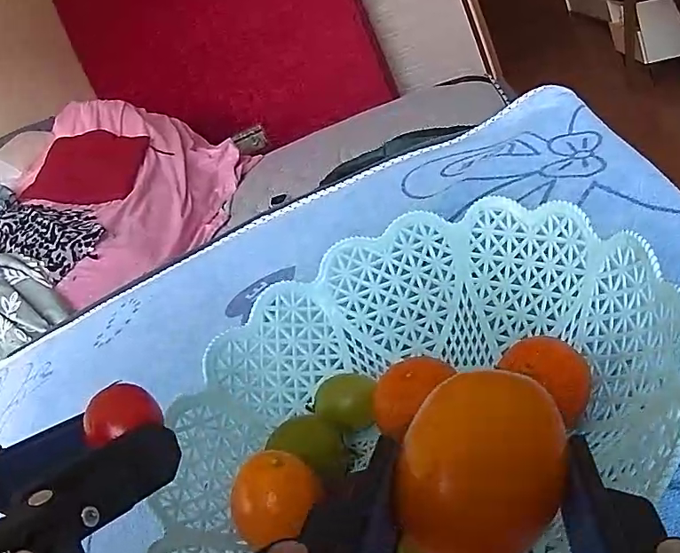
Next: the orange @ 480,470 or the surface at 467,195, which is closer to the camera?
The orange @ 480,470, by the look of it.
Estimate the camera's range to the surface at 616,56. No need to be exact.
The depth is 2913 millimetres.
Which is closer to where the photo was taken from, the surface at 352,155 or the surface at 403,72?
It looks like the surface at 352,155 is nearer.
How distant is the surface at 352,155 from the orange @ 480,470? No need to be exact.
The distance is about 1782 millimetres.
